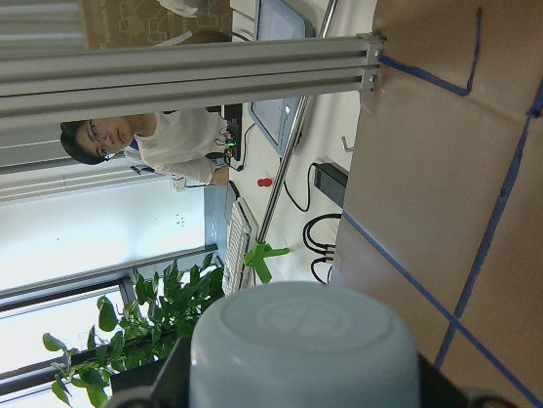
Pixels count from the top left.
Query: If I'm looking through this camera, how far away is the spot at pixel (x=84, y=71)? Round it. Spell it out.
Result: forty-two centimetres
Query: which of the spot at pixel (x=246, y=169) and the spot at pixel (x=388, y=266) does the camera see from farther away
Result: the spot at pixel (x=246, y=169)
Query: What is the depth value of the spot at pixel (x=467, y=115)? Round it. Spell it out.
Result: forty-seven centimetres
Query: Say whether the spot at pixel (x=486, y=181) sits closer to the lens than the spot at pixel (x=352, y=287) does. Return a boolean.
Result: true
Query: Estimate the distance that separates the spot at pixel (x=352, y=287) and the spot at pixel (x=38, y=89). Round it. Spell it out.
Result: fifty-three centimetres
Query: Determine whether the spot at pixel (x=38, y=89) is positioned at a distance of less than 20 centimetres from the camera. Return a boolean.
Result: false
Query: what's the real distance the spot at pixel (x=246, y=169) to the spot at pixel (x=486, y=181)
Round it. Spell it out.
Result: eighty-four centimetres
Query: Using depth, how far is the spot at pixel (x=467, y=115) from the spot at pixel (x=388, y=266)? Round it. Spell it out.
Result: twenty-five centimetres
